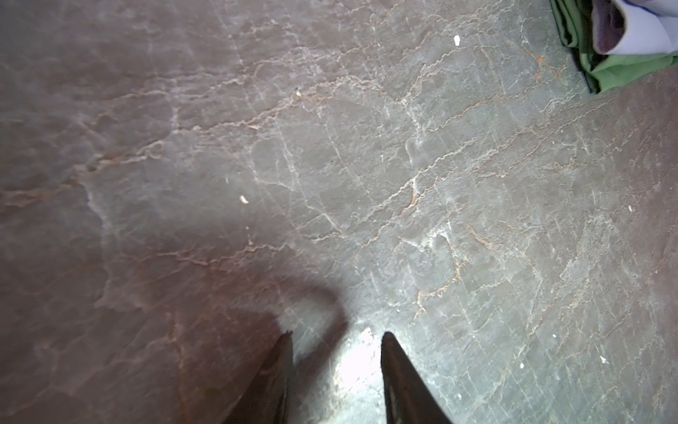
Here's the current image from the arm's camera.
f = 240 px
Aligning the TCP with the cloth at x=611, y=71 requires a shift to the right.
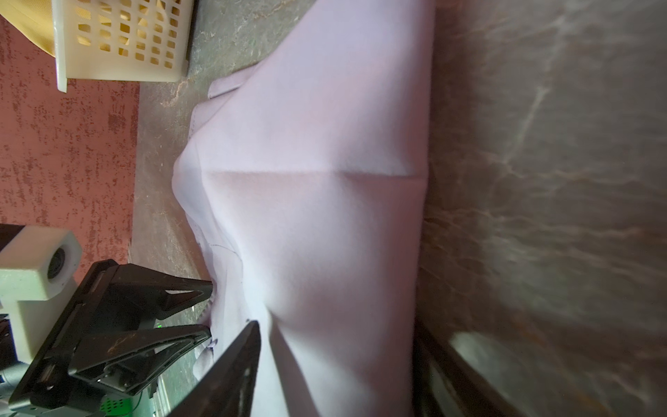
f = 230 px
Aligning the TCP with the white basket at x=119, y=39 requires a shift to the left.
